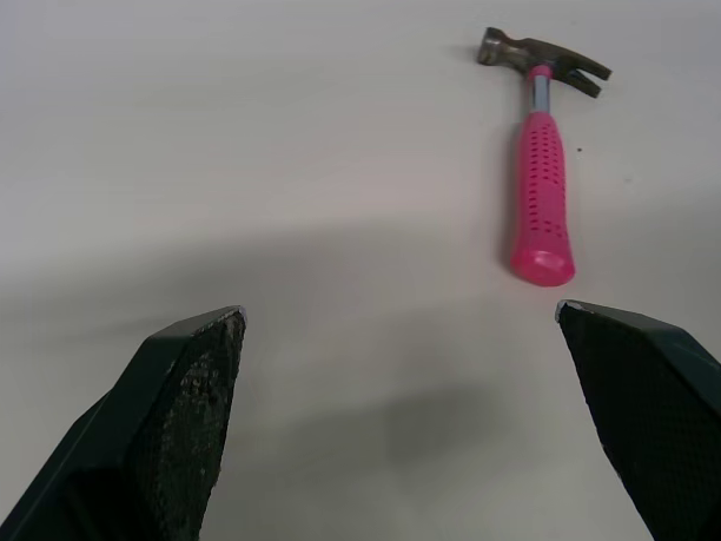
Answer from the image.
Input: Say how far the surface at (x=394, y=534) is from the hammer at (x=541, y=169).
[A] 5.6 inches [B] 2.5 inches [C] 3.8 inches
Output: A
Input: I'd like to know the distance between the surface at (x=543, y=131) and the surface at (x=562, y=90).
[A] 1.6 inches [B] 1.1 inches [C] 2.4 inches [D] 0.7 inches
Output: C
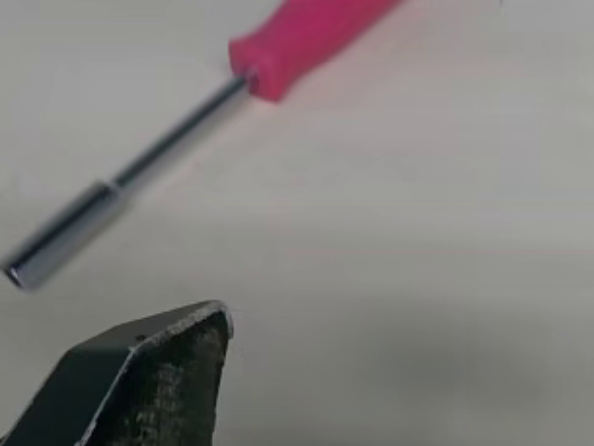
Input: Say how far the screwdriver at (x=261, y=69) is from the surface at (x=168, y=326).
[A] 6.6 inches [B] 3.3 inches
Output: A
Input: I'd like to know the distance between the surface at (x=215, y=191) and the surface at (x=76, y=363).
[A] 6.2 inches [B] 10.9 inches
Output: A
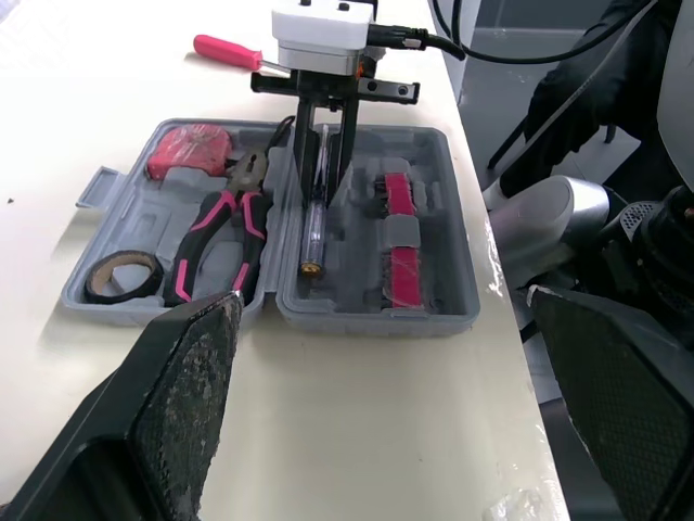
Input: Say how far the surface at (x=501, y=468) is from the red tape measure at (x=189, y=150).
[A] 8.1 inches [B] 11.7 inches
Output: B
Input: I'd like to know the distance between the tool case at (x=449, y=217) and the tape roll at (x=126, y=275).
[A] 4.6 inches [B] 8.4 inches
Output: B
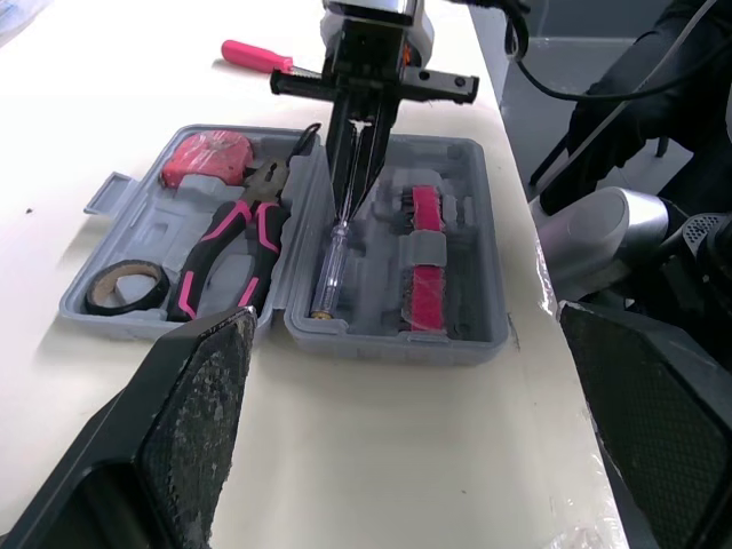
Input: Say how far the tape roll at (x=114, y=304) is from the surface at (x=375, y=337).
[A] 3.3 inches [B] 5.9 inches
Output: B
Input: I'd like to know the distance between the surface at (x=515, y=366) and the surface at (x=173, y=416).
[A] 13.4 inches [B] 8.1 inches
Output: B
